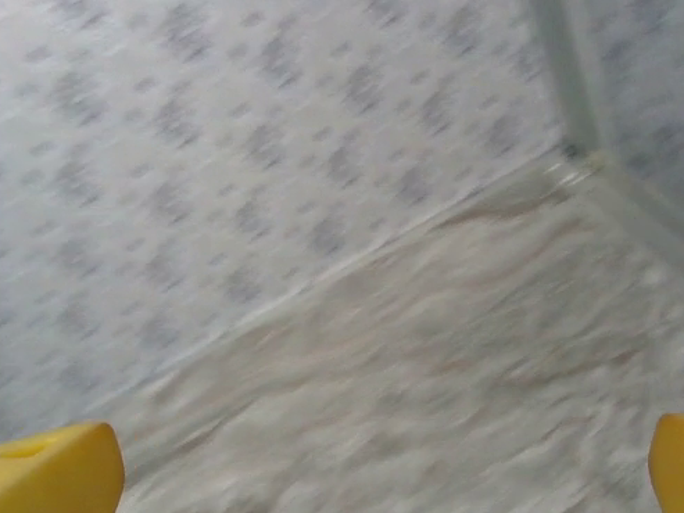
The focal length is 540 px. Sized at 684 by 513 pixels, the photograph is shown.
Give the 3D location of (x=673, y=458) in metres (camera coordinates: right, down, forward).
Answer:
(0.054, 0.033, 0.085)

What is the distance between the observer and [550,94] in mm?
577

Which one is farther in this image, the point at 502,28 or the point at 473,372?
the point at 502,28

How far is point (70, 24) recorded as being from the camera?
46.2 cm

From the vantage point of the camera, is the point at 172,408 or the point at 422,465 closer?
the point at 422,465

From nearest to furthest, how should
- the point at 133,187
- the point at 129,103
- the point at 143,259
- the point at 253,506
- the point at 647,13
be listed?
the point at 647,13
the point at 253,506
the point at 129,103
the point at 133,187
the point at 143,259

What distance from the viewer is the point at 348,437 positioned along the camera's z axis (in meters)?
0.45

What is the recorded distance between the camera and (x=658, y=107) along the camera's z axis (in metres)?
0.41

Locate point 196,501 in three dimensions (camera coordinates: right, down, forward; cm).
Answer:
(-12.6, 21.2, 48.3)

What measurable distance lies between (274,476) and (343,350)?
0.414 feet

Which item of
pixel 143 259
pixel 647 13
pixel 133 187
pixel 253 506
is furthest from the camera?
pixel 143 259

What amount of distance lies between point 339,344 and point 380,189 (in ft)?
0.61

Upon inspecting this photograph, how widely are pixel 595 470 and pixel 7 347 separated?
1.982 ft

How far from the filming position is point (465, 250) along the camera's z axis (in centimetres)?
53.2

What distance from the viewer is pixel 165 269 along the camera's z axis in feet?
2.00

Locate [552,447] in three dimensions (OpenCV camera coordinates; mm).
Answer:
(143, 129, 359)

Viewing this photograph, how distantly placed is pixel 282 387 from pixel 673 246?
1.207 feet

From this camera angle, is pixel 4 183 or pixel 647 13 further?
pixel 4 183

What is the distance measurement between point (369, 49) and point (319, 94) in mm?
66

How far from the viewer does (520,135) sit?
608 millimetres

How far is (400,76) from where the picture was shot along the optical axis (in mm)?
543

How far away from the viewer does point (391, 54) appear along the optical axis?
0.53m

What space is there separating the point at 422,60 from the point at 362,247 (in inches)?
8.53
